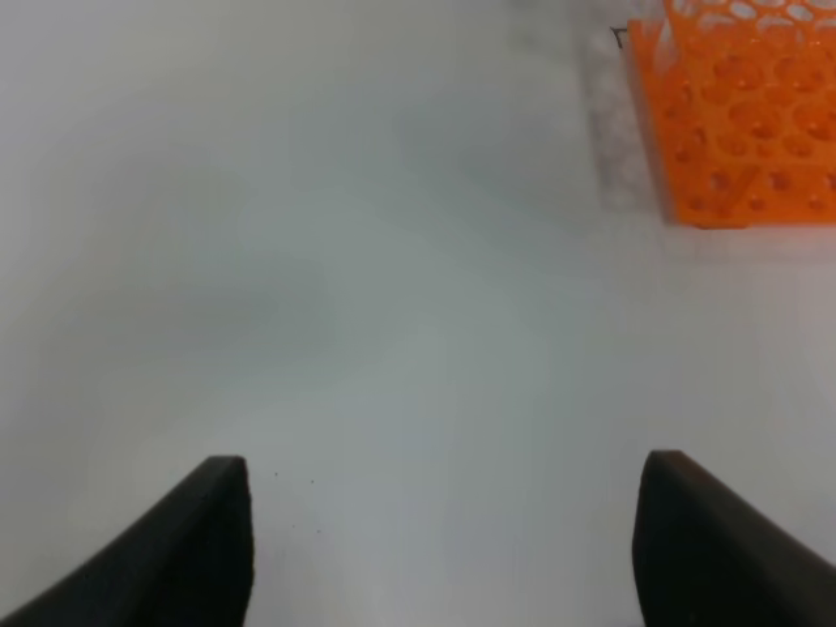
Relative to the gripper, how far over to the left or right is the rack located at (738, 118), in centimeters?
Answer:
right 17.2 centimeters
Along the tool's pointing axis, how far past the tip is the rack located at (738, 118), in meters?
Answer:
0.348 meters
